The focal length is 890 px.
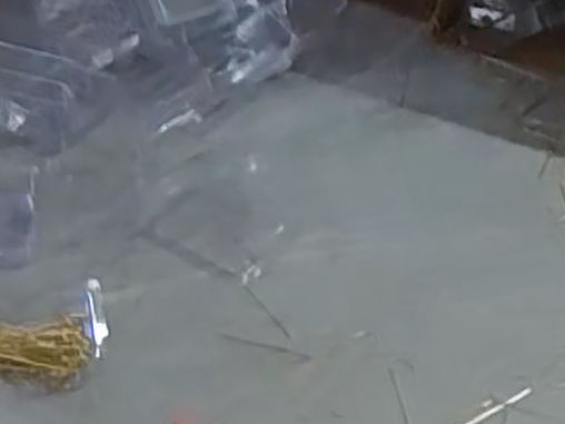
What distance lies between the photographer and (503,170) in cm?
63.6

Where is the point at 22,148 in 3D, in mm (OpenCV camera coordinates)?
(-196, -48, 665)

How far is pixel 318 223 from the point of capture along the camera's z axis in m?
0.588

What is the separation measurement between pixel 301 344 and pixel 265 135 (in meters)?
0.210

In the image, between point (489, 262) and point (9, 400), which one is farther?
point (489, 262)

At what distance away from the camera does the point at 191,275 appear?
1.834 ft

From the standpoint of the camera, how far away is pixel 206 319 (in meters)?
0.532

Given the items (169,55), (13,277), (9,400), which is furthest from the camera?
(169,55)

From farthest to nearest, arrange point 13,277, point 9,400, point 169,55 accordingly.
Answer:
point 169,55, point 13,277, point 9,400

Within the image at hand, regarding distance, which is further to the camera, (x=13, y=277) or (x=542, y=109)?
(x=542, y=109)

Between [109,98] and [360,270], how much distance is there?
261 mm

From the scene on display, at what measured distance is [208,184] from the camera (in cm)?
62.1

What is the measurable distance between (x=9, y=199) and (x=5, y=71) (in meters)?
0.144

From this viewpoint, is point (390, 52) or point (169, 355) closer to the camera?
point (169, 355)

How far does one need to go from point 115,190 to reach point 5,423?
0.661ft

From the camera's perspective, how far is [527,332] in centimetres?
52.6

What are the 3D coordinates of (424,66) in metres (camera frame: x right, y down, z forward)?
(0.119, -0.123, 0.754)

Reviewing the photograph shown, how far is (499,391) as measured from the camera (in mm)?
494

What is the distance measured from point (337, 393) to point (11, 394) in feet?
0.586

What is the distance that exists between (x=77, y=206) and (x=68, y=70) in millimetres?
139

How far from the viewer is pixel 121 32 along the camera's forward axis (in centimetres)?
72.6

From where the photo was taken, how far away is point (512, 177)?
62.9 centimetres

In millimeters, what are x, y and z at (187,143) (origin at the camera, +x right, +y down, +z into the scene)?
(-71, -51, 659)
